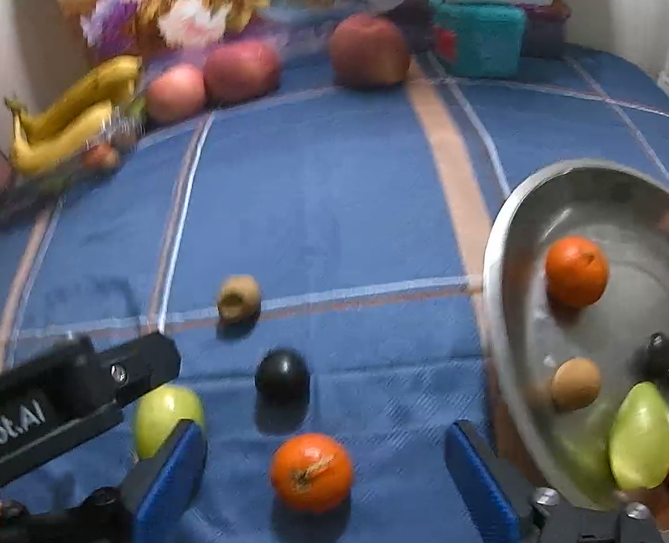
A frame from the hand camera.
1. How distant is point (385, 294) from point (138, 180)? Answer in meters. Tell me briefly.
approx 0.261 metres
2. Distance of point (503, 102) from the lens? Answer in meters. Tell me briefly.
Roughly 0.271 metres from the viewpoint.
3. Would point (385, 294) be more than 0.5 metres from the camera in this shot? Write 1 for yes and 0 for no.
0
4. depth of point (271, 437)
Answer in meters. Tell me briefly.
0.161 metres from the camera.
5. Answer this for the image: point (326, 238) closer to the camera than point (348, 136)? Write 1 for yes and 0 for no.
1
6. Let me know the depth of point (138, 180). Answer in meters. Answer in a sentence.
I'd estimate 0.298 metres.
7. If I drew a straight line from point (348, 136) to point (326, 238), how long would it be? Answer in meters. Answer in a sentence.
It's about 0.100 metres.
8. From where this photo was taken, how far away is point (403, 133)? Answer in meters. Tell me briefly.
0.257 metres from the camera.
